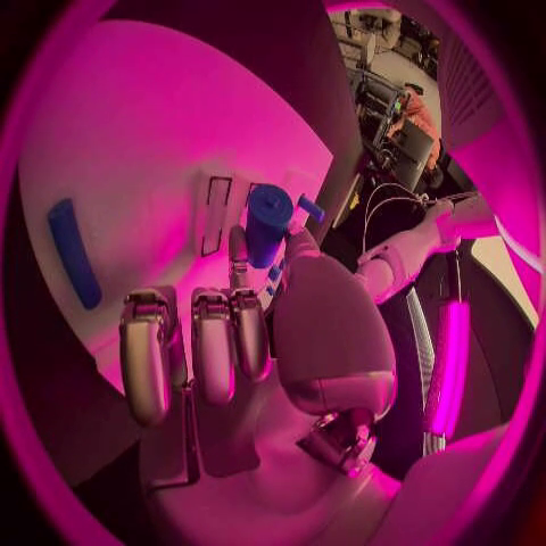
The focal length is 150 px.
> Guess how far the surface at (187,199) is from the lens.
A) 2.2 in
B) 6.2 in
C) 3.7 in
C
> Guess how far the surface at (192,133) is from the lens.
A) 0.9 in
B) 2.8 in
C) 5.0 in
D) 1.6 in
B
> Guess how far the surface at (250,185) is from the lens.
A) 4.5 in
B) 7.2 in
A
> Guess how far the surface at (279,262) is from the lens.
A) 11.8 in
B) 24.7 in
A
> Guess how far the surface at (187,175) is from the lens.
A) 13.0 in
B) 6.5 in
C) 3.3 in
C
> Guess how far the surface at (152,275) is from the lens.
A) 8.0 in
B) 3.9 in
B
